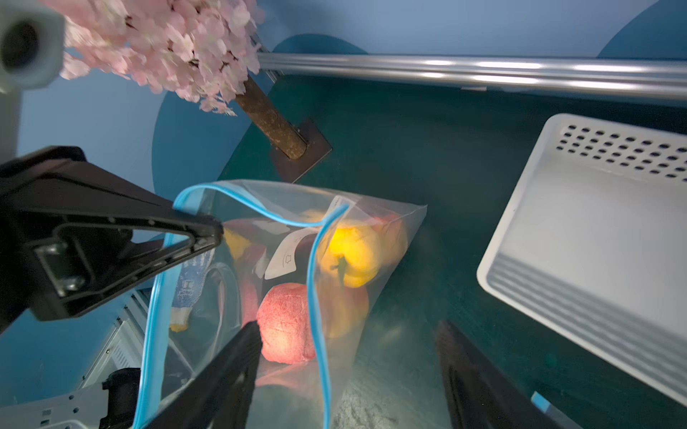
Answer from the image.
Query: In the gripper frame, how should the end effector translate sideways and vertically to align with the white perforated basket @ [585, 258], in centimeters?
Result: Right 32.9 cm, then down 12.4 cm
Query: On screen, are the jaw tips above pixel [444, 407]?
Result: Yes
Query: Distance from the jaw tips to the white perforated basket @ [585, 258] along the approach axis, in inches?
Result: 8.0 in
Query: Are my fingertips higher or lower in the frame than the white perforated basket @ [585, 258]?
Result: Lower
